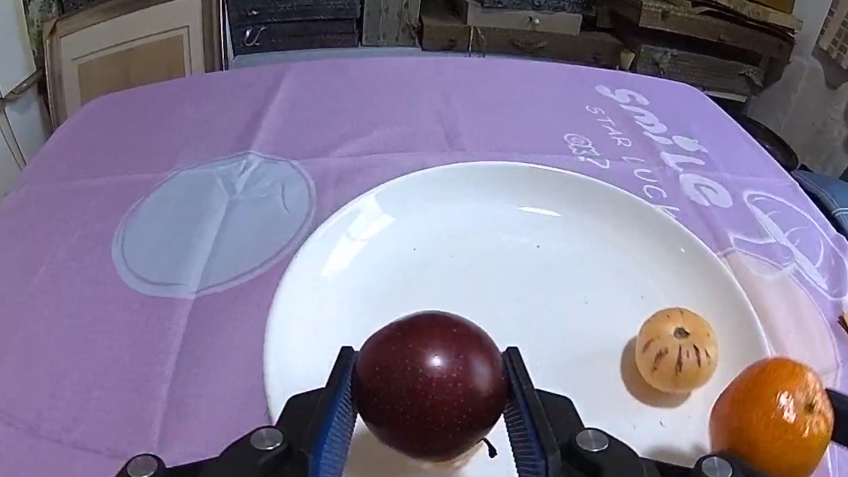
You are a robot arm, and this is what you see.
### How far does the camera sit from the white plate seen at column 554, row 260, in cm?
26.2

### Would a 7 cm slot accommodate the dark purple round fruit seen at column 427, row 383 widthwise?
Yes.

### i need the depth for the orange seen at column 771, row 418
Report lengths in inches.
3.6

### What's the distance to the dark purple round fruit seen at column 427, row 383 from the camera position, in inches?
3.7

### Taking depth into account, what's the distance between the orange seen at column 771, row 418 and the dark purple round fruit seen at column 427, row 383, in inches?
4.2

